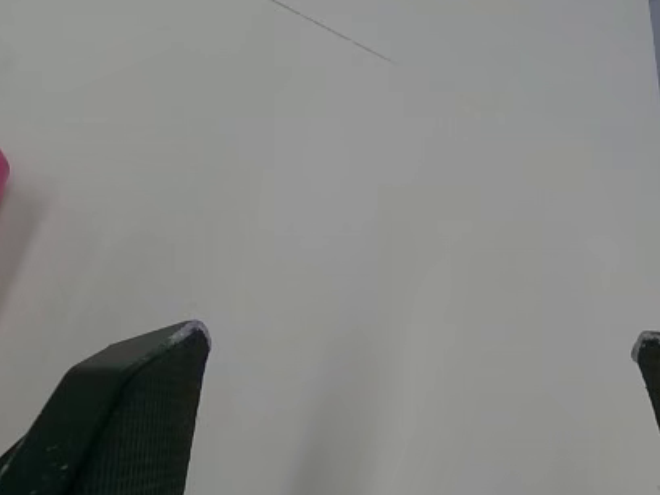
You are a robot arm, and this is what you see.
depth reading for the point at (421, 471): 0.192 m
3D distance between the point at (504, 418) and the point at (378, 341): 0.052 m
range the point at (375, 73) to the point at (79, 305): 0.180 m
measured depth of the point at (375, 73): 0.302 m
measured depth of the point at (34, 313): 0.175 m
the point at (34, 313) distance from the point at (421, 471): 0.122 m
nearest to cam (the point at (79, 305)|the point at (378, 341)): The point at (79, 305)
